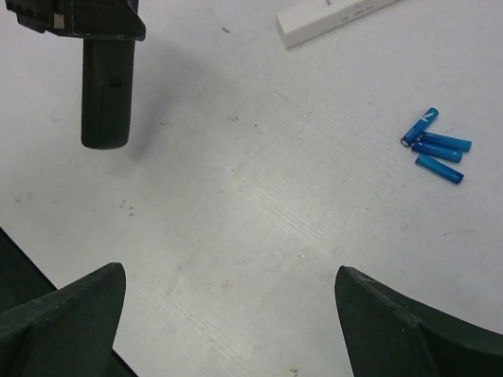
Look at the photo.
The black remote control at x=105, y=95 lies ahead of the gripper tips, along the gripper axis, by 23 centimetres.
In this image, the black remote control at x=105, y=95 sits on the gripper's left.
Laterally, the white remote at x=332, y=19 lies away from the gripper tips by 10 centimetres right.
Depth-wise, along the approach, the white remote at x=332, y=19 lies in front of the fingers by 33 centimetres.
